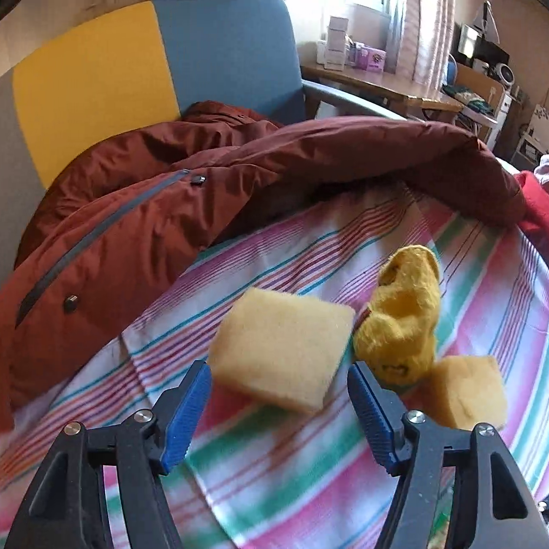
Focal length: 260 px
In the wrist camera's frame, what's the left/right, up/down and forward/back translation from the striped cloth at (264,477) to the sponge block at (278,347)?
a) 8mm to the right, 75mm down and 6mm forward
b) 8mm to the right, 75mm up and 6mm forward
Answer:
b
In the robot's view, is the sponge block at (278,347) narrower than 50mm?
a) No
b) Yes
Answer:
a
